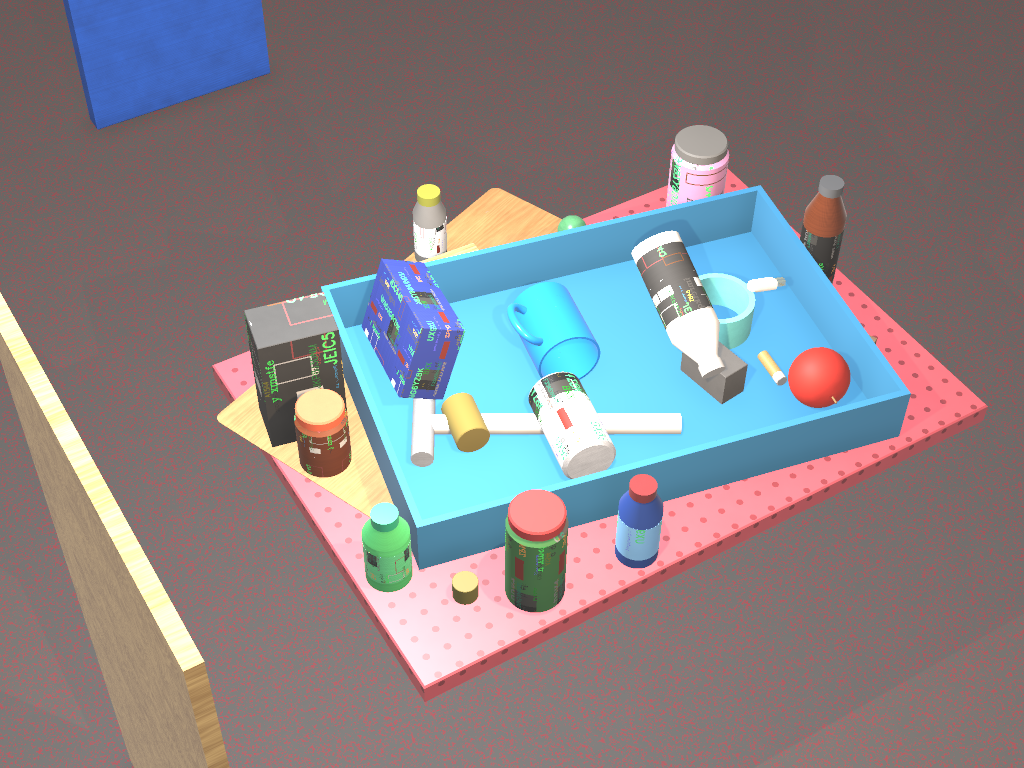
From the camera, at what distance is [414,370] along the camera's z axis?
1.840 m

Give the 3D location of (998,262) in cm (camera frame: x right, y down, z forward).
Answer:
(99.6, -24.9, 323.8)

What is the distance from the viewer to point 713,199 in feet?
6.801

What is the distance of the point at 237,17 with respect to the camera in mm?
3518

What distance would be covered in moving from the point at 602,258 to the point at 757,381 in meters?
0.277

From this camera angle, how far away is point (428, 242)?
2059mm

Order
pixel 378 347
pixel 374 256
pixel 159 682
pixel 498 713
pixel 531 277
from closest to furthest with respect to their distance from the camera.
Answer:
pixel 159 682, pixel 378 347, pixel 531 277, pixel 498 713, pixel 374 256

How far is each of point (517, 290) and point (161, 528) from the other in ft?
3.277

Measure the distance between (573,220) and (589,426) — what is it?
39.3 centimetres

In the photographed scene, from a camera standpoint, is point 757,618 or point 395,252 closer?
point 757,618

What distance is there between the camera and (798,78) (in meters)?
3.671

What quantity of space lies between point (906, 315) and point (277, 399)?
5.538ft

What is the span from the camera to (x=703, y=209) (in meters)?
2.077

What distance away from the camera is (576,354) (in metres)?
1.960

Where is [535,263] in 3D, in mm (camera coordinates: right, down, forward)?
(30, -155, 2040)

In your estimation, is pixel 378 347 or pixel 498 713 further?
pixel 498 713

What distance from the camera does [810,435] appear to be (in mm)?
1825

